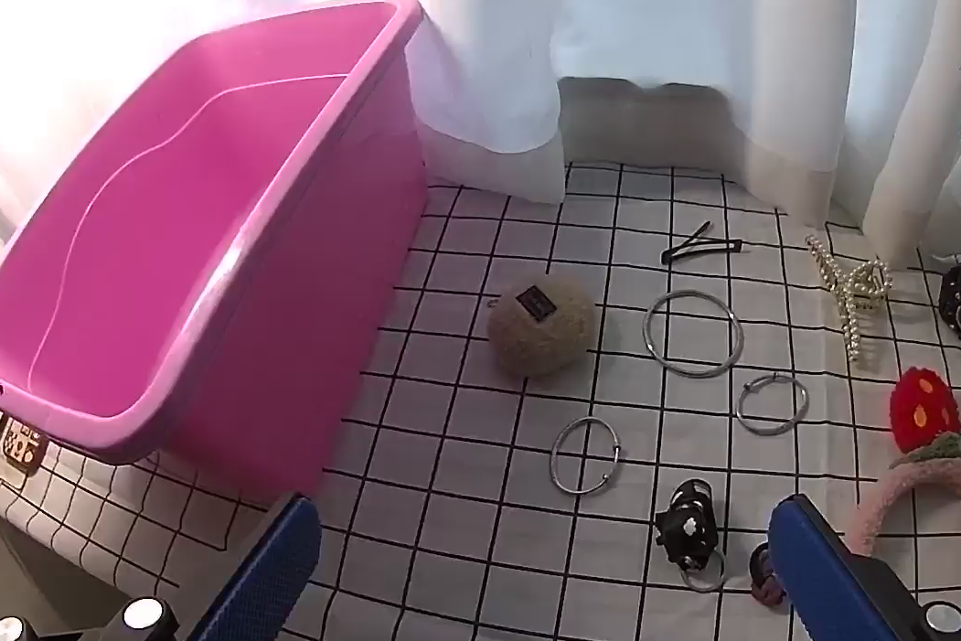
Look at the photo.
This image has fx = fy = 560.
Query: If this photo were mirrored top-to-bottom, would the black hairpin at (701, 250) appear on the left or right of the fuzzy beige ball clip at (541, 327)?
(A) left (B) right
Result: (B) right
Query: To switch this shot from landscape to portrait, suppose you rotate it a quarter turn to the right, clockwise. Would the fuzzy beige ball clip at (541, 327) then sit above or below the black clip at (688, 533)?
(A) above (B) below
Result: (A) above
Query: In standard image coordinates, is the x value of the black clip at (688, 533) less than half the image width?
(A) yes (B) no
Result: (B) no
